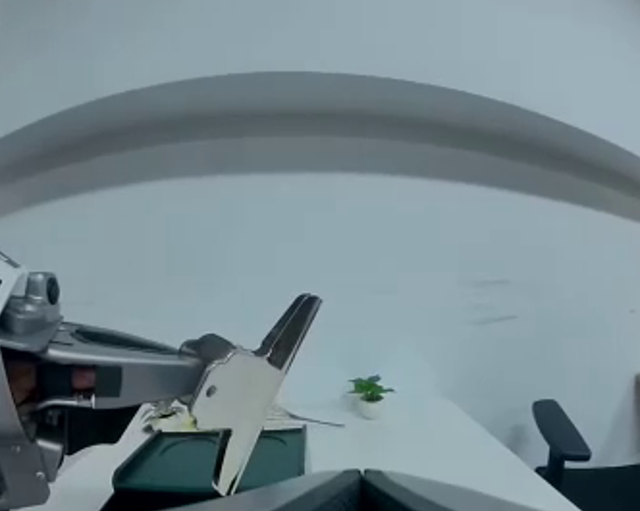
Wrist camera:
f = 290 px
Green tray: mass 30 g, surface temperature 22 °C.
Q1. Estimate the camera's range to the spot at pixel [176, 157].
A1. 721 mm.

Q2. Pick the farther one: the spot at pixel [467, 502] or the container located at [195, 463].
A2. The container located at [195, 463].

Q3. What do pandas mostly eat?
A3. Pandas mostly eat bamboo.

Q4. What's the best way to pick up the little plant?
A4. Grip the pot gently, not the leaves.

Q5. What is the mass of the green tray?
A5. 30 g

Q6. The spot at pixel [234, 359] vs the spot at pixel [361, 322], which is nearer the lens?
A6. The spot at pixel [234, 359].

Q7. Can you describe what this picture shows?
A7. A metallic robot arm with a gripper reaches over a white table holding a dark green tray and a small potted plant, with a pale wall behind and part of a black chair at the right.

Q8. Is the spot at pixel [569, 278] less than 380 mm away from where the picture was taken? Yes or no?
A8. No.

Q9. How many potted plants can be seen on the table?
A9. There is one potted plant on the table.

